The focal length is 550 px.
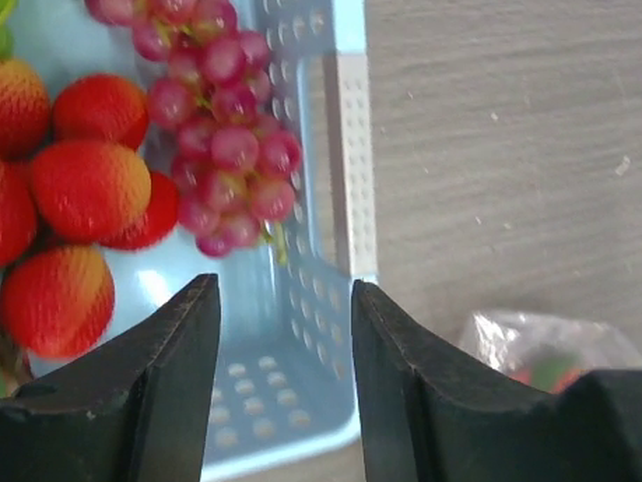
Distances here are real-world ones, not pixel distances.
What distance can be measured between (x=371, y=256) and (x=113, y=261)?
0.396 feet

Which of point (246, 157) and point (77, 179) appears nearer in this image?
point (77, 179)

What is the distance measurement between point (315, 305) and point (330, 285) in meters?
0.023

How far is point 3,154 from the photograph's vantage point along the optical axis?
19.3 centimetres

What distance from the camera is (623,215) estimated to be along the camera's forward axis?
35.5 cm

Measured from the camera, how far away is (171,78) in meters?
0.212

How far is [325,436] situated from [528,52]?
230mm

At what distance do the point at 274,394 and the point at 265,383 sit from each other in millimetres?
10

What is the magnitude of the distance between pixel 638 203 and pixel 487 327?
13.1 cm

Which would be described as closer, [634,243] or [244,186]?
[244,186]

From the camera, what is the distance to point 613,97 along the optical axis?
1.085 ft

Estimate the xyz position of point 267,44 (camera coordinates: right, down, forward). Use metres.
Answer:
(-0.023, -0.085, 0.233)

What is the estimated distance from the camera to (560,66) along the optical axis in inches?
12.31

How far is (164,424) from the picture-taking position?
0.290ft

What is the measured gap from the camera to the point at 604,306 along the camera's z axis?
1.204ft

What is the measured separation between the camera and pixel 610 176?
34.4cm

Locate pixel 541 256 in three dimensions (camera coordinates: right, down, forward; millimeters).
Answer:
(133, 9, 338)

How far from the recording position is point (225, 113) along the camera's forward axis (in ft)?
0.696

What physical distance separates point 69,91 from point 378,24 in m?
0.150

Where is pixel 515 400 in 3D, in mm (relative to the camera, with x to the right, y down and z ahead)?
(24, 20, 70)

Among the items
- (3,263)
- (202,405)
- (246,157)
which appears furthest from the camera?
(246,157)

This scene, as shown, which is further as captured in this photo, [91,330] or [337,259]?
[337,259]

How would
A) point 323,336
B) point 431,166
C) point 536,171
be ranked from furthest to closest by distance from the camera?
point 536,171
point 431,166
point 323,336
